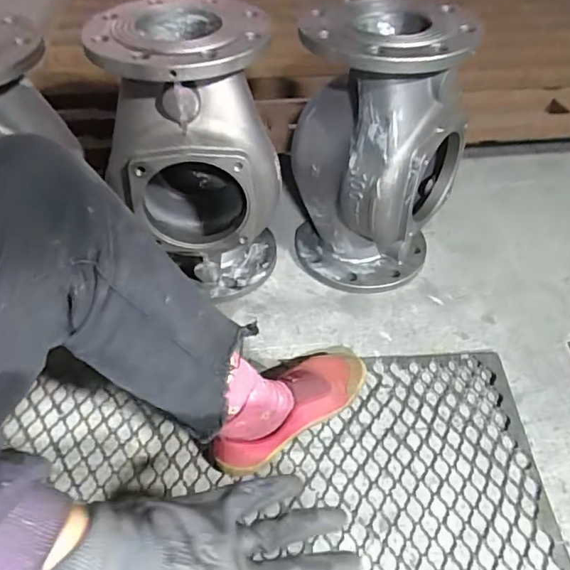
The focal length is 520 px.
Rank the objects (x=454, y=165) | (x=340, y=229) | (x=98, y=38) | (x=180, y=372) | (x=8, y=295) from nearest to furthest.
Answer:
(x=8, y=295), (x=180, y=372), (x=98, y=38), (x=454, y=165), (x=340, y=229)

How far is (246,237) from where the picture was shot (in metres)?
0.71

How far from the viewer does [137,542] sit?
283mm

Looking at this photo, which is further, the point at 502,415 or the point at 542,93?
the point at 542,93

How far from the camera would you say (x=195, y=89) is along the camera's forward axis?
1.886ft

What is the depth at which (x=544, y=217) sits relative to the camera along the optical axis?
89.2cm

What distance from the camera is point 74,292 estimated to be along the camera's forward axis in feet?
1.16

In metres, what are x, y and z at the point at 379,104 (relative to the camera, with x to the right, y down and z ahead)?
(0.110, -0.209, 0.595)

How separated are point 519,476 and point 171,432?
0.42 meters

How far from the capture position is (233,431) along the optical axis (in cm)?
55.2

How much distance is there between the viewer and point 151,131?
59.3 centimetres

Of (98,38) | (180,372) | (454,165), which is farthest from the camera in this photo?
(454,165)

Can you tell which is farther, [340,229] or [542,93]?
[542,93]

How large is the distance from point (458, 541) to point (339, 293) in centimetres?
37.8

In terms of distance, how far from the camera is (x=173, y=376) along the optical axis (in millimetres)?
453

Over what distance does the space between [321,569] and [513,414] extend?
1.367ft

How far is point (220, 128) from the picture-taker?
610 mm

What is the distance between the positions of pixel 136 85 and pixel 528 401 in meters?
0.61

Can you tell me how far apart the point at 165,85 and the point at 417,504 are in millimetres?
536

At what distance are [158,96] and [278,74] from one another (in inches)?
22.21

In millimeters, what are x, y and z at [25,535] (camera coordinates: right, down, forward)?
(-127, 122, 256)

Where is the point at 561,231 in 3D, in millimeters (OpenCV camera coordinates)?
(477, -92, 878)

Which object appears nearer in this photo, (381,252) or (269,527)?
(269,527)
